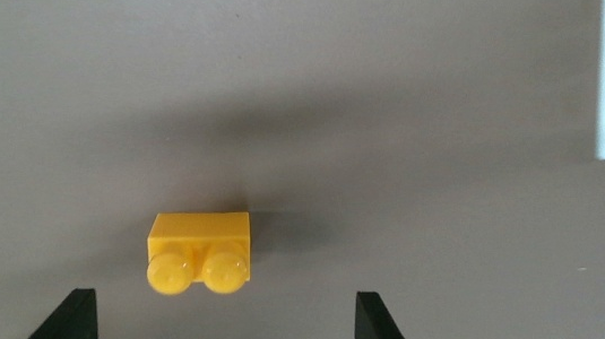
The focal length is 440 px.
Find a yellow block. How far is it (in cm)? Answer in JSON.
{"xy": [196, 248], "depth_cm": 26.7}
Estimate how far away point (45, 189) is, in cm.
29.0
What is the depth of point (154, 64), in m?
0.276
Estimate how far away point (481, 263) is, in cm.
32.0
